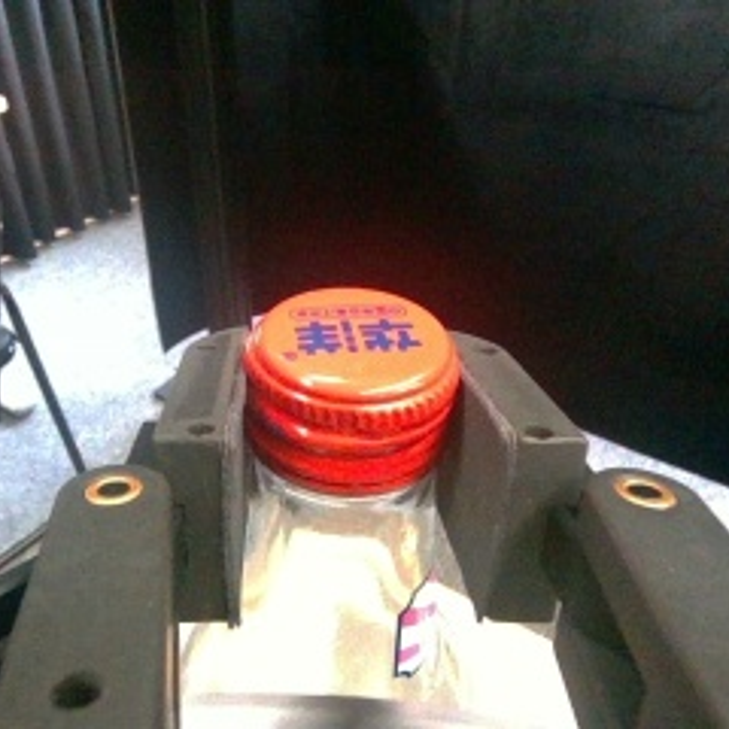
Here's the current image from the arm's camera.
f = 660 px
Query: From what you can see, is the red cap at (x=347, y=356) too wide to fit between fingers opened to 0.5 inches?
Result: yes
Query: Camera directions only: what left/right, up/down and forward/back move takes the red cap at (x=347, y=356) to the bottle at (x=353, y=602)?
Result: right by 0.1 inches, down by 1.4 inches, forward by 0.2 inches
